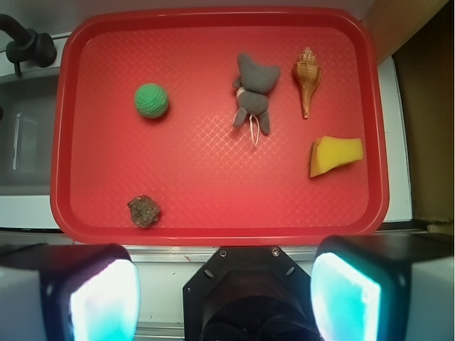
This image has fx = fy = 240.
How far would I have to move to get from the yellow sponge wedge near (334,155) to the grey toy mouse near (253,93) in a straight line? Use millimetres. about 124 millimetres
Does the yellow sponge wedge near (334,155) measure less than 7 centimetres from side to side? yep
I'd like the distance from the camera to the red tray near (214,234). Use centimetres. about 28 centimetres
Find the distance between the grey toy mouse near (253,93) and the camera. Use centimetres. about 28 centimetres
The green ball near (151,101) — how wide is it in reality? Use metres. about 0.04 metres
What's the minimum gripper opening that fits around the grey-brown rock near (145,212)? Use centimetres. about 4 centimetres
